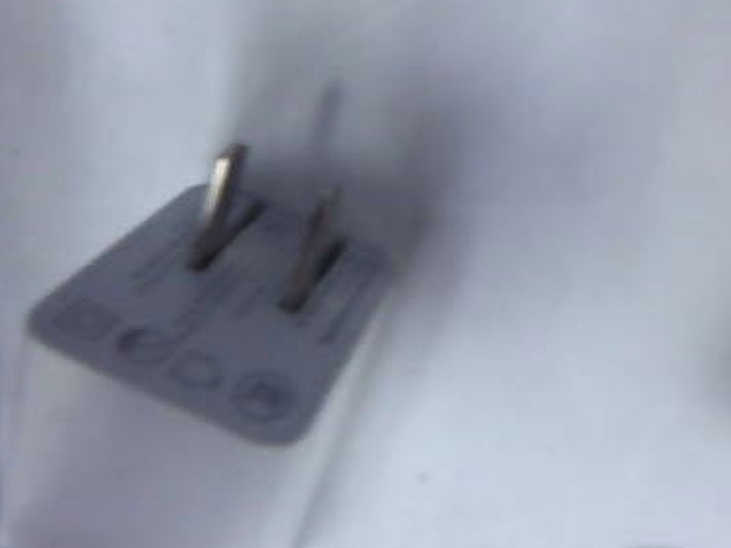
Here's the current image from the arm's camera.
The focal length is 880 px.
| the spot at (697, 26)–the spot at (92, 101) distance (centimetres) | 8.4 |
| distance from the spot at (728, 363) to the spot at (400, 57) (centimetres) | 6.1 |
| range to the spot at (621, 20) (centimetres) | 10.5 |
